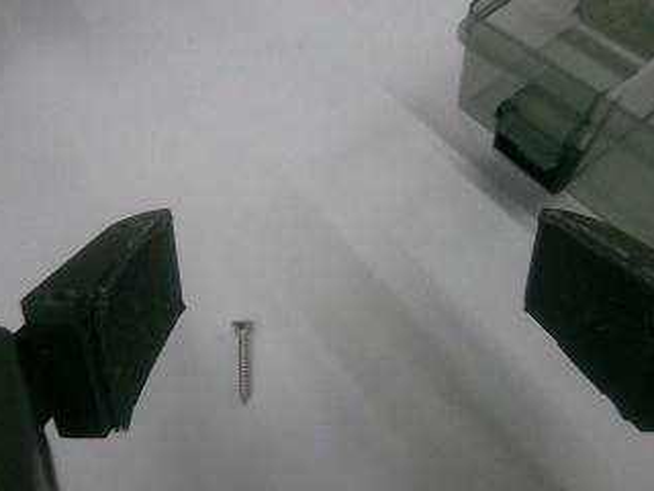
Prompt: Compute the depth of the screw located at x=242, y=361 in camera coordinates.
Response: 5.4 inches

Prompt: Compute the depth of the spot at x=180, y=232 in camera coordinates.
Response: 6.4 inches

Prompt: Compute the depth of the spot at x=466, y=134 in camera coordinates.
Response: 6.3 inches

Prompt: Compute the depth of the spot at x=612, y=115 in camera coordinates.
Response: 4.4 inches

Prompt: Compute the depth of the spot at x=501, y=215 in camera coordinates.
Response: 5.8 inches

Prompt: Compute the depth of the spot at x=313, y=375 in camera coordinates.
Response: 5.3 inches

